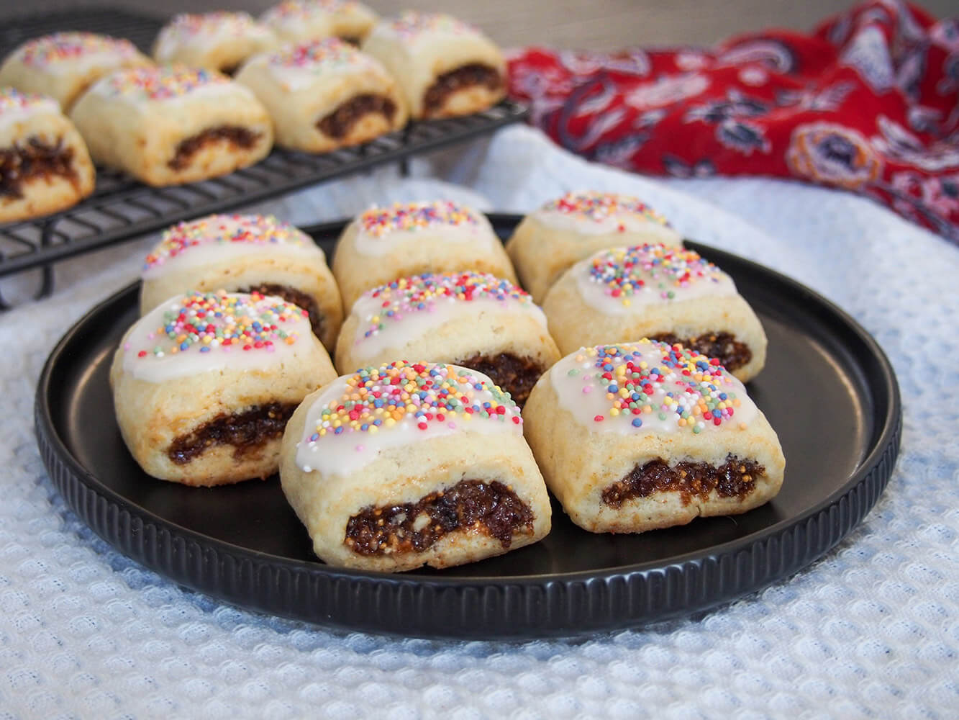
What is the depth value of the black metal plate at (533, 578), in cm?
The depth is 31.6cm.
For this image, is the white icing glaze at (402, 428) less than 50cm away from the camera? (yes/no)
yes
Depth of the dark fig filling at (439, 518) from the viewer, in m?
0.333m.
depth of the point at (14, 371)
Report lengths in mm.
I'd say 423mm.
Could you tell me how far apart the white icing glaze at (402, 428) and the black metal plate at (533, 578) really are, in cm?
Close to 4.4cm.
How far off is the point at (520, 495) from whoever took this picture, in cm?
I'd estimate 33.7cm.
